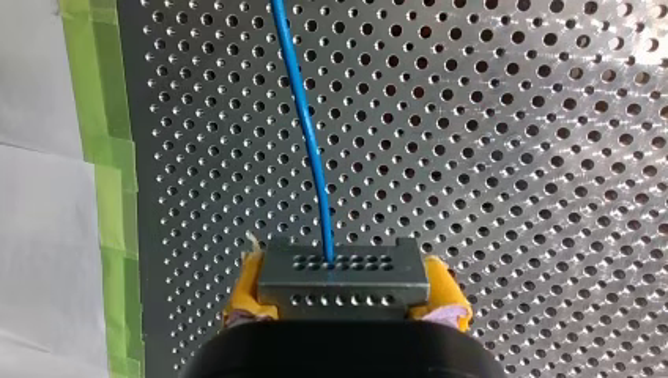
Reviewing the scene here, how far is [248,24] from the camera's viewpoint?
34.8 cm

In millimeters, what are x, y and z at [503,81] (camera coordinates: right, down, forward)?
(114, -82, 324)

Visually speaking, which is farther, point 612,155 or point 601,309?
point 601,309

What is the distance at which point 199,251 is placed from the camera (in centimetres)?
42.8

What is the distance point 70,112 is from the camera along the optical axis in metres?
0.407

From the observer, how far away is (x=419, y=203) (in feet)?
1.205

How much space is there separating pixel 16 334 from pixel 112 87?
33.6cm

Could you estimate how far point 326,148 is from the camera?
368 mm

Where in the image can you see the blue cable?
[304, 103]

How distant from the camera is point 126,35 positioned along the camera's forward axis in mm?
372

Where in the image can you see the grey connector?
[342, 273]

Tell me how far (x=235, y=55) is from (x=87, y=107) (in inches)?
5.68

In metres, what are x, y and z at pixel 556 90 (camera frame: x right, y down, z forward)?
(0.149, -0.075, 0.321)

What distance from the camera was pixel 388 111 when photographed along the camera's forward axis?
34.8cm

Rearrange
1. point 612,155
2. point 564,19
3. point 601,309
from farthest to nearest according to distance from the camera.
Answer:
point 601,309 → point 612,155 → point 564,19

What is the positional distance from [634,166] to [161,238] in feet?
1.253

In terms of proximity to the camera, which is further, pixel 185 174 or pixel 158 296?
pixel 158 296

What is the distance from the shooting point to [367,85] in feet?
1.140
